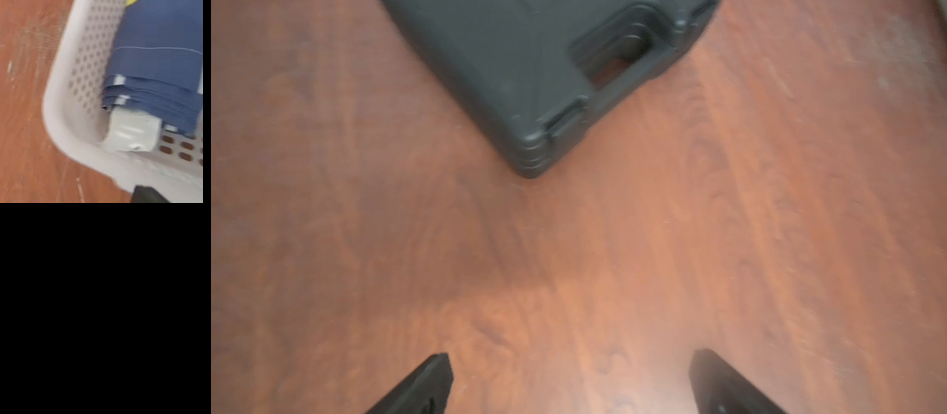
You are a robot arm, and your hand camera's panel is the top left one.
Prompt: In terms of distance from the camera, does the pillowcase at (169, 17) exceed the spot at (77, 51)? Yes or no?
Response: Yes.

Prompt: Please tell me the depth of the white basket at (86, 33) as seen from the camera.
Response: 24.3 centimeters.

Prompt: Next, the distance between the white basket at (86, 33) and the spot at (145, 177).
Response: 11.6 centimeters.

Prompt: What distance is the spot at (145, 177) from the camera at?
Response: 19.8 centimeters.

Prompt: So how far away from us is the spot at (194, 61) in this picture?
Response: 26.1 centimeters.

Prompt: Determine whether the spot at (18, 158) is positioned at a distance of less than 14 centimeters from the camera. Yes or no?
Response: No.

